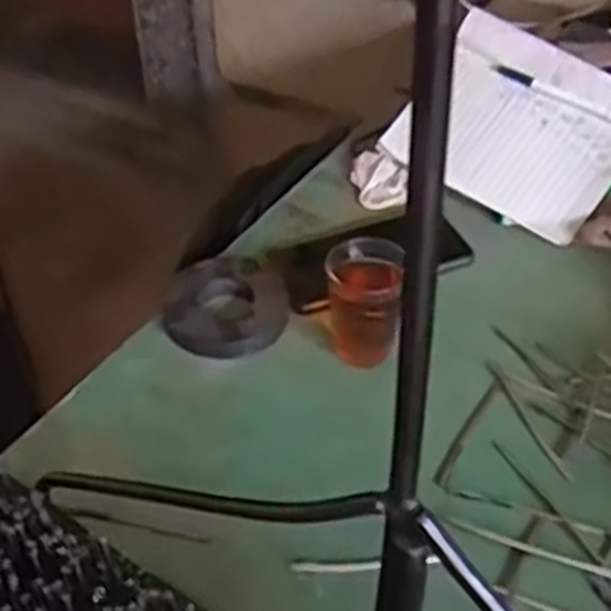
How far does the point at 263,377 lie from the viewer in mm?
669

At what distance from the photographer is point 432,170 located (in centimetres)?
22.8

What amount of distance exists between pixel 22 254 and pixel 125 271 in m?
0.189

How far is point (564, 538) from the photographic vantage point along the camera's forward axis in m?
0.568

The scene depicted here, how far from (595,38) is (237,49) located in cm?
70.8

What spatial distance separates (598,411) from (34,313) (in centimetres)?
128.5

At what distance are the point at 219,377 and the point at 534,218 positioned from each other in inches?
12.94

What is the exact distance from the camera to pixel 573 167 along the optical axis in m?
0.820

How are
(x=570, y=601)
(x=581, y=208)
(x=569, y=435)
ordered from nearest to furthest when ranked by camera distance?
(x=570, y=601)
(x=569, y=435)
(x=581, y=208)

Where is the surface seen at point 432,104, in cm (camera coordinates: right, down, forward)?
(3.0, -4.8, 21.6)

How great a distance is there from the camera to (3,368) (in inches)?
66.99

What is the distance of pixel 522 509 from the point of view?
0.583m

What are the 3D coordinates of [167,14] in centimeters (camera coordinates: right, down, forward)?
(-22.5, -47.6, 149.7)

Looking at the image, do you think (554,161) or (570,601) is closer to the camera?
(570,601)

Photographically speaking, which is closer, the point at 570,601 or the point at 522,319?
the point at 570,601

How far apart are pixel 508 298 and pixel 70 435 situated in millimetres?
353

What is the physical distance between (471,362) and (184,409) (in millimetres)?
221

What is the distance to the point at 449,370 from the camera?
0.691 metres

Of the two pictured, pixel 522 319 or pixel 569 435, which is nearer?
pixel 569 435

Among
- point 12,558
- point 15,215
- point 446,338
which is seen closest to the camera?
point 12,558

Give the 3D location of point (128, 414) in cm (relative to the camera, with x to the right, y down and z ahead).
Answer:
(-12.2, 7.5, 62.8)

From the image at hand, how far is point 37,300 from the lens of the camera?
170.4cm

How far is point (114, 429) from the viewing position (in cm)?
61.8
